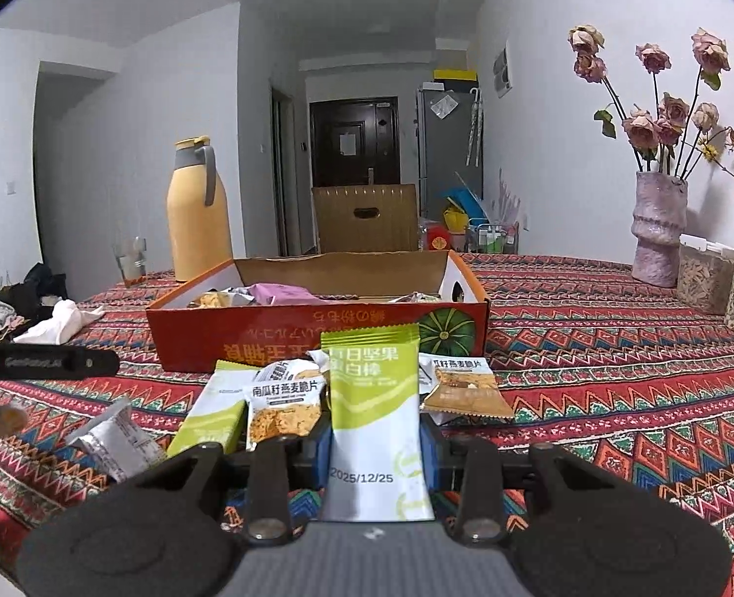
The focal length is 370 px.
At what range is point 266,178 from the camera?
337.3 centimetres

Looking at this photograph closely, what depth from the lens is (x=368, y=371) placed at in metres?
0.157

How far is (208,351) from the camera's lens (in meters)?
0.326

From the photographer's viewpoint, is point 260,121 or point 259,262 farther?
point 260,121

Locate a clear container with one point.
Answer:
(704, 277)

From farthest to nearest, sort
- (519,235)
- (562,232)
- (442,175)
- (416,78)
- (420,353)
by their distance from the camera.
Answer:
(416,78) > (442,175) > (519,235) > (562,232) > (420,353)

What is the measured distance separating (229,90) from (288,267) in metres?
2.802

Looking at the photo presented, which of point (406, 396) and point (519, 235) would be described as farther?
point (519, 235)

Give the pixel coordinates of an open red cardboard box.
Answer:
[316, 334]

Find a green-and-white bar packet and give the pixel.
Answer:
(375, 413)

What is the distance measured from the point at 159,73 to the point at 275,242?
7.021ft

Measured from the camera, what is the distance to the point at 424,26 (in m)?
3.106

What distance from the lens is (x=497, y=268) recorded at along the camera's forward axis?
0.692m

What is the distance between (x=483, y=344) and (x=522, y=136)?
200.4 centimetres

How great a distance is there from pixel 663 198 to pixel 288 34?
4214mm

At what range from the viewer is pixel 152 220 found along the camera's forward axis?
2893 mm

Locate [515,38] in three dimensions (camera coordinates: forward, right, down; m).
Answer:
(1.649, 0.863, -1.591)

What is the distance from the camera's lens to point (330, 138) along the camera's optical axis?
15.490 ft

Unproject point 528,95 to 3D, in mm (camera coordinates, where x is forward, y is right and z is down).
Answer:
(1647, 864, -1140)

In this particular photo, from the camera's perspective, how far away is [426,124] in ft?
9.600

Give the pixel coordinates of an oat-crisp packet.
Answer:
(284, 403)
